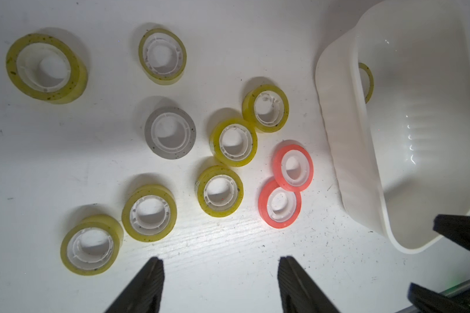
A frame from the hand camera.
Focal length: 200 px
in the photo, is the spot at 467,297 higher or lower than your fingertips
Lower.

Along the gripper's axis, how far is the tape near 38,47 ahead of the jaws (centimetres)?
11.2 centimeters.

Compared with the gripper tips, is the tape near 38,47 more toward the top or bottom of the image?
Top.

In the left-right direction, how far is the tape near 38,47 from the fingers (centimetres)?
Left by 14.7 centimeters.

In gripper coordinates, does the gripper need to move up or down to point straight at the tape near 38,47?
Up.

